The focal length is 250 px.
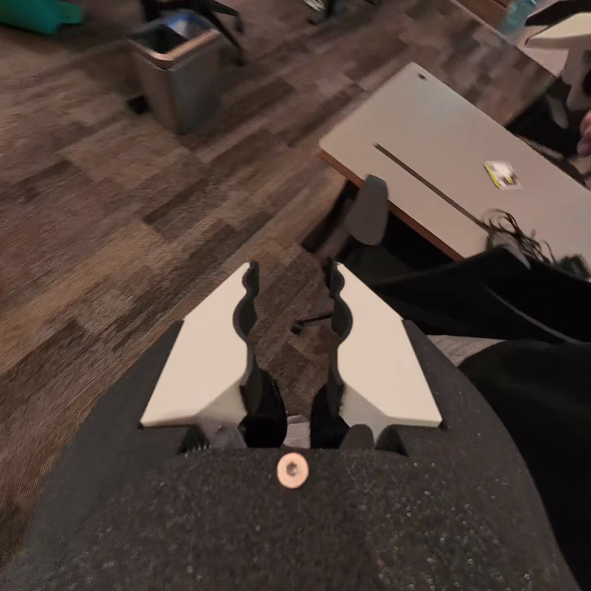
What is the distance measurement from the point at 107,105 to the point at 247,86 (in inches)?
34.85

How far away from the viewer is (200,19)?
1293 mm

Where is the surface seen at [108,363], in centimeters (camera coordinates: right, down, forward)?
(-76.1, 27.8, 104.6)

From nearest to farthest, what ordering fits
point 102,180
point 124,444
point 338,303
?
1. point 124,444
2. point 338,303
3. point 102,180

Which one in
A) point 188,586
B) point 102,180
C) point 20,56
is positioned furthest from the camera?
point 20,56

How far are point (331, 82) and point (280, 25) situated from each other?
2.269ft

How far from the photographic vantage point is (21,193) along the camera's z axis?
1.191 metres

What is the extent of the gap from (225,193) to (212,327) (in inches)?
59.88

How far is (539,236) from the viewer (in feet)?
2.901

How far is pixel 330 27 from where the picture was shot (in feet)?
7.366

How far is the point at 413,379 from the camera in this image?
0.072 metres

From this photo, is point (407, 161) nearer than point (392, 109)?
Yes

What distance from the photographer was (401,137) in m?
0.897

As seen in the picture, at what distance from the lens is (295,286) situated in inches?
53.08

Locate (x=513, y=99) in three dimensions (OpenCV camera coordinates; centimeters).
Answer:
(223.4, -200.0, 257.8)

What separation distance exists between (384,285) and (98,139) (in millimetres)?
1700

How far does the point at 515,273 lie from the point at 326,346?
978 millimetres

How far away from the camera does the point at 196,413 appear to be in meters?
0.064

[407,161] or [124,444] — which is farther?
[407,161]

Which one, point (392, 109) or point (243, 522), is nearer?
point (243, 522)

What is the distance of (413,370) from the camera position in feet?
0.246

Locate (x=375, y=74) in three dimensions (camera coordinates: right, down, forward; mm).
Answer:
(685, -1892, 2167)

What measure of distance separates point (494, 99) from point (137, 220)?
11.119ft
